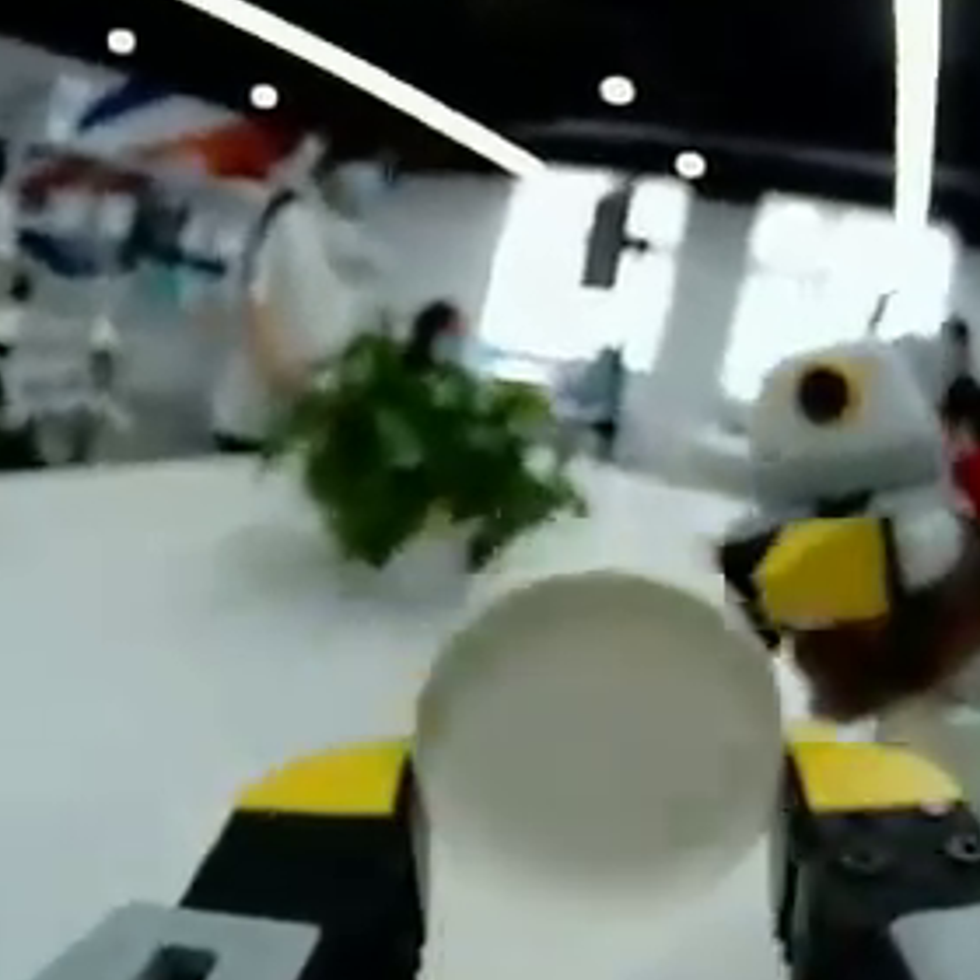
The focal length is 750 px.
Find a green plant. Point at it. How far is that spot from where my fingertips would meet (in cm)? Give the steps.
Where the fingertips would meet: at (562, 715), depth ≈ 12.4 cm
Green plant: at (418, 449), depth ≈ 77.5 cm
Ahead = object depth − fingertip depth = 77.5 − 12.4 = 65.1 cm
Right of the fingertips ≈ -16.5 cm
Down from the fingertips ≈ -2.7 cm
Distance = √(ahead² + right² + down²) = √(65.1² + (-16.5)² + (-2.7)²) = 67.2 cm
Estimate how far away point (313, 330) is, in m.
1.529
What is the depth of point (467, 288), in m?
6.037
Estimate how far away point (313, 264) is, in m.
1.541
